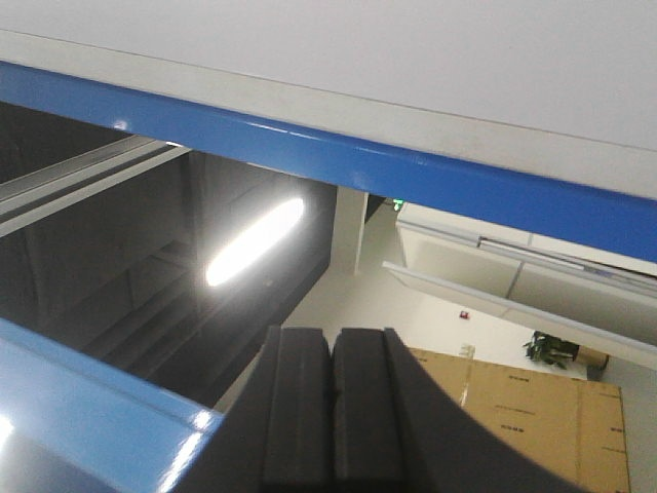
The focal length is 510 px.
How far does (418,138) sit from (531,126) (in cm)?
10.0

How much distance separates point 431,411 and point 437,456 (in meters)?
0.01

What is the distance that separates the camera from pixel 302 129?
17.65 inches

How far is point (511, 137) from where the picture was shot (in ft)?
1.10

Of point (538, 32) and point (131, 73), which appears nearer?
point (538, 32)

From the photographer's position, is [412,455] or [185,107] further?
[185,107]

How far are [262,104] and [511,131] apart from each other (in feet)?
0.72

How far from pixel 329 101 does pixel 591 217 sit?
0.21 m

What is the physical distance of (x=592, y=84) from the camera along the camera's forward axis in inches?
10.92

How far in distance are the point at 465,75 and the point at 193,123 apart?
29.1cm

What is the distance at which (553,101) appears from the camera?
0.30 m

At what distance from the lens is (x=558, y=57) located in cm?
27.9

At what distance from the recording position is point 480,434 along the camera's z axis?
75 millimetres

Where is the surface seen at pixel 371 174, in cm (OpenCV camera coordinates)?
(3.5, -4.8, 43.2)

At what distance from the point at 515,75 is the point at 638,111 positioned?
0.07m

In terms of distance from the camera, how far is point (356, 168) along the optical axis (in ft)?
1.43

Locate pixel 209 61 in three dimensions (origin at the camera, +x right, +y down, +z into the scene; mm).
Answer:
(-95, -133, 396)

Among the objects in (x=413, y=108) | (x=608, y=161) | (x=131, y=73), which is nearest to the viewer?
(x=608, y=161)

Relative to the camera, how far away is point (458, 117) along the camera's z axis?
0.36 m

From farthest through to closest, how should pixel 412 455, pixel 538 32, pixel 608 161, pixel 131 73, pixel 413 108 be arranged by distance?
pixel 131 73 > pixel 413 108 > pixel 608 161 > pixel 538 32 > pixel 412 455

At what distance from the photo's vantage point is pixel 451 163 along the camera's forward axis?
39.6 centimetres

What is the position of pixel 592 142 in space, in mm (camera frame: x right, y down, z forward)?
(156, -52, 303)
